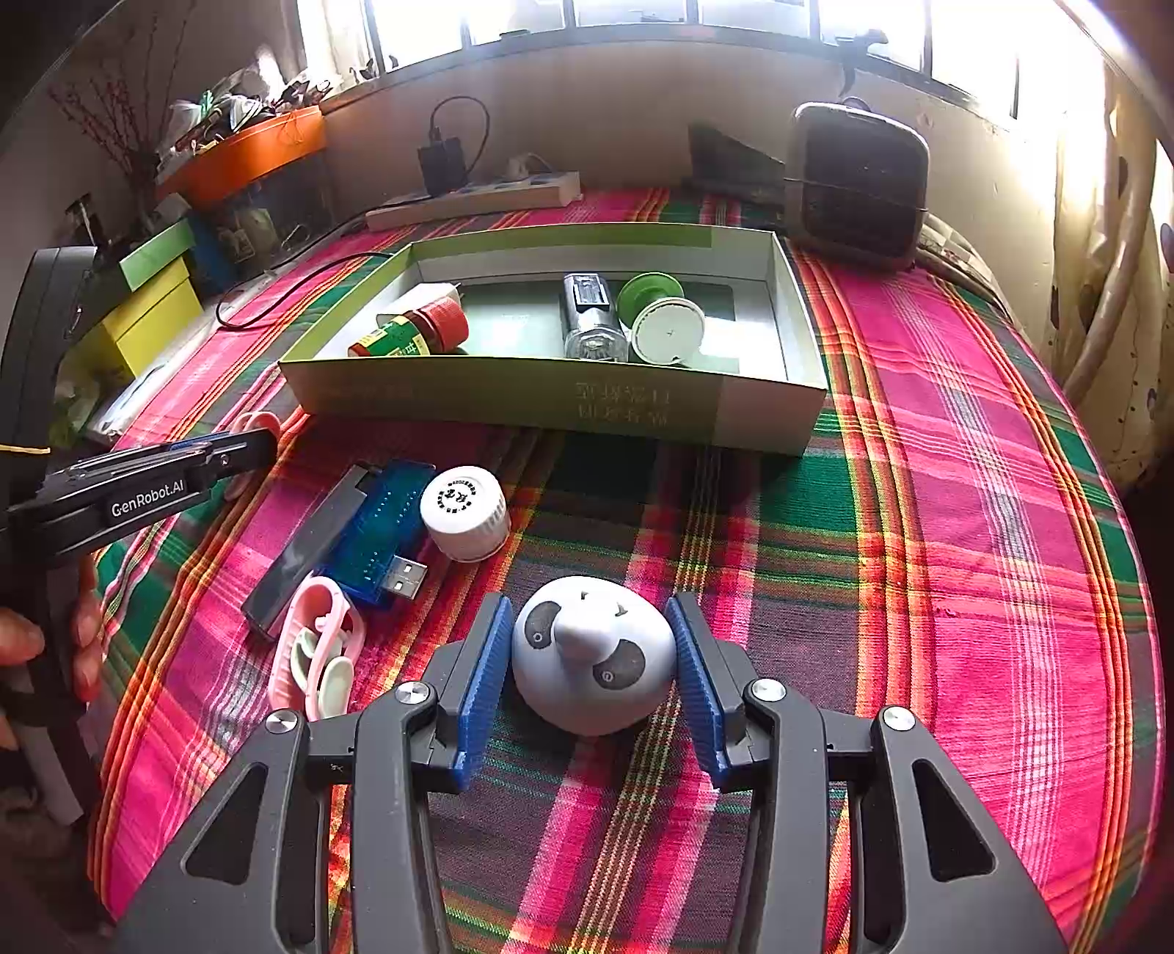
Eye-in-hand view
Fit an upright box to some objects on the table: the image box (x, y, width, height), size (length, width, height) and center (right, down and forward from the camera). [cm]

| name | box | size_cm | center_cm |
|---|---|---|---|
| white bottle cap | [420, 465, 91, 97] | [2.6, 2.6, 1.9] | [-3.8, 1.4, 14.3] |

